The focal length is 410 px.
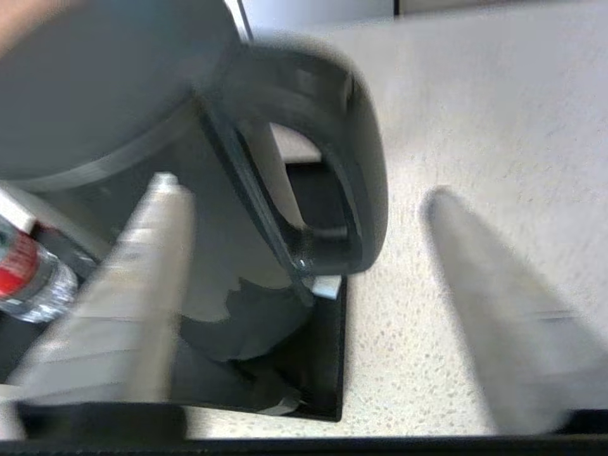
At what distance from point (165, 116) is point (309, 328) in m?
0.216

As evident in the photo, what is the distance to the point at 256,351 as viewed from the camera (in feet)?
0.988

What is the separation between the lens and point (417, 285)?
1.054 ft

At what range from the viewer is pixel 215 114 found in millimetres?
147

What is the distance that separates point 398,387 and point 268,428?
9.5cm

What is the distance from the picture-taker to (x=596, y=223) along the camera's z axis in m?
0.329

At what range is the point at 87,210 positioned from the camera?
5.97 inches

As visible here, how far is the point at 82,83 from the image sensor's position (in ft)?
0.501

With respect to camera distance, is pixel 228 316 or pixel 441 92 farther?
pixel 441 92

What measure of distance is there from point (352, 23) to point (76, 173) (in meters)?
0.471

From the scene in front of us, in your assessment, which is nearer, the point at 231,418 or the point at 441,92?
the point at 231,418

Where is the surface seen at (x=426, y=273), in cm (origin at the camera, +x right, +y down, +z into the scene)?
(9.5, 3.6, 32.7)

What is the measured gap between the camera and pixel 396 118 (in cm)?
41.9

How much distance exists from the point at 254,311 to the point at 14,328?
0.856 feet

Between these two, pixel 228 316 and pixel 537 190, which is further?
pixel 537 190

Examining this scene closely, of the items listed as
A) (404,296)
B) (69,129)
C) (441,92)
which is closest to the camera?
(69,129)

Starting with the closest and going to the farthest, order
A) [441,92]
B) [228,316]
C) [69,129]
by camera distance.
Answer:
1. [69,129]
2. [228,316]
3. [441,92]

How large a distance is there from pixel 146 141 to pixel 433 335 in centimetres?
24.5

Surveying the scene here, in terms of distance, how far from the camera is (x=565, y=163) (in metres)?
0.360

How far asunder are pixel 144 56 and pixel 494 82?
0.379m

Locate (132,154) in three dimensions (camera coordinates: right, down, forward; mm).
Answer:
(-60, -26, 138)

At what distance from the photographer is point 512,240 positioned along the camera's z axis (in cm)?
33.2

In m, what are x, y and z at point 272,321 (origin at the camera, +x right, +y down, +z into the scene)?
(-0.022, 0.063, 0.277)
